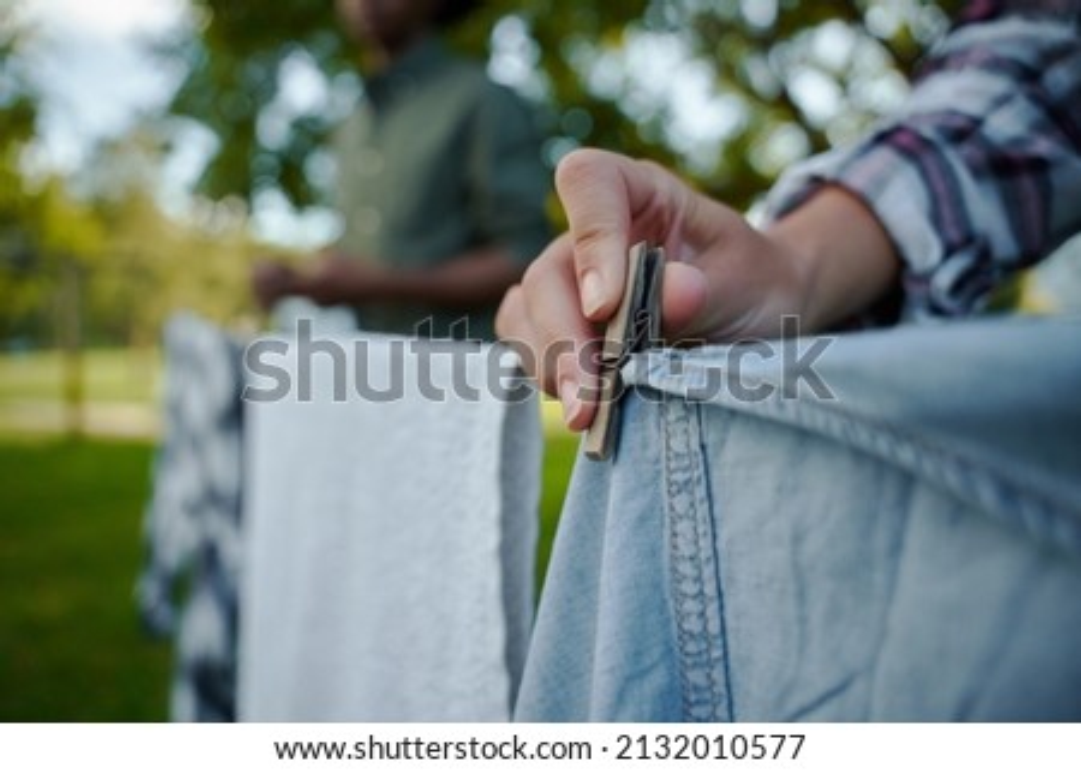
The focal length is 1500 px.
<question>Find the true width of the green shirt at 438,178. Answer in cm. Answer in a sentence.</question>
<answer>The breadth of the green shirt at 438,178 is about 42.2 centimetres.</answer>
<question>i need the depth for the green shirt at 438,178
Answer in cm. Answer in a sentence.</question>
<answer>The green shirt at 438,178 appears at a camera distance of 220.2 centimetres.</answer>
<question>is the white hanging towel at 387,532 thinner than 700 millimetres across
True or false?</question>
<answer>True</answer>
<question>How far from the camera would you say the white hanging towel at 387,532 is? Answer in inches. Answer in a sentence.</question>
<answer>In this image, the depth of the white hanging towel at 387,532 is roughly 49.8 inches.</answer>
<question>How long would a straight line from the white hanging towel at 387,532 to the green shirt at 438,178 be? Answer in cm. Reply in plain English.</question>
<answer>Straight-line distance, the white hanging towel at 387,532 to the green shirt at 438,178: 103.1 centimetres.</answer>
